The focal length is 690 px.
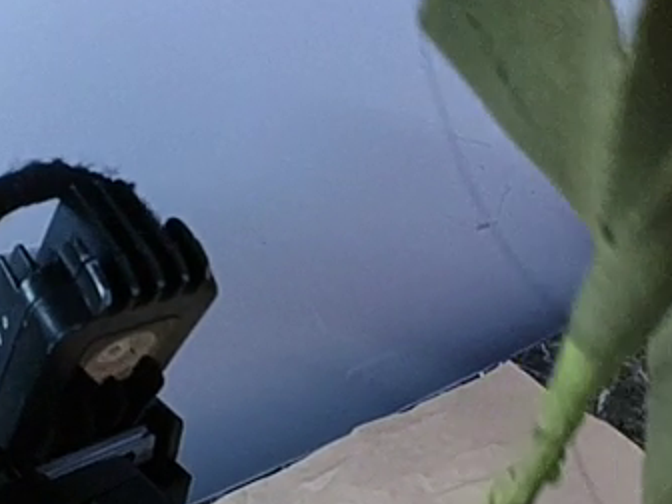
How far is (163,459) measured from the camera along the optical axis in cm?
18.2

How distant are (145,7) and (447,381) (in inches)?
17.89

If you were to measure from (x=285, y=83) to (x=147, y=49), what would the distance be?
112mm

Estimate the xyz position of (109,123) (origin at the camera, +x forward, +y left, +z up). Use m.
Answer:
(0.501, 0.172, 0.102)

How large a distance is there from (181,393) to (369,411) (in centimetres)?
18.9

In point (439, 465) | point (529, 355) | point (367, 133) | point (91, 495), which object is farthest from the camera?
point (529, 355)

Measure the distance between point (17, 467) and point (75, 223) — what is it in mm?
74

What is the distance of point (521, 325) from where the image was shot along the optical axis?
2.263 ft

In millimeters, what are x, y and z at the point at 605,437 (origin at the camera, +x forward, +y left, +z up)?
(487, -209, -137)

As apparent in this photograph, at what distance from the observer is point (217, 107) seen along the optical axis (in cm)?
52.5

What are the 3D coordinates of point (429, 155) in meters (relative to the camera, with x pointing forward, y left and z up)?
(0.595, -0.082, 0.085)

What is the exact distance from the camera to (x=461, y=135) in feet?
1.961

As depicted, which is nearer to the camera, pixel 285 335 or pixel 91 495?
pixel 91 495

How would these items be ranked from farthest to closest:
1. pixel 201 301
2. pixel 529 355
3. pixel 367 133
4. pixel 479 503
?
pixel 529 355, pixel 367 133, pixel 479 503, pixel 201 301

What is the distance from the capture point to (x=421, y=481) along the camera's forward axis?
51.2cm

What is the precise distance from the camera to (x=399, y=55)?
0.555 m

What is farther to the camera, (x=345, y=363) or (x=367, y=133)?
(x=345, y=363)

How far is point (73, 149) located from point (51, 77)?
0.059 metres

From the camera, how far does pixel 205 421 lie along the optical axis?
2.021ft

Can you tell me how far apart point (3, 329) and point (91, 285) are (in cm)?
1.9

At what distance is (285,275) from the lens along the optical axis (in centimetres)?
59.0

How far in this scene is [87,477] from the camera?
0.496 ft
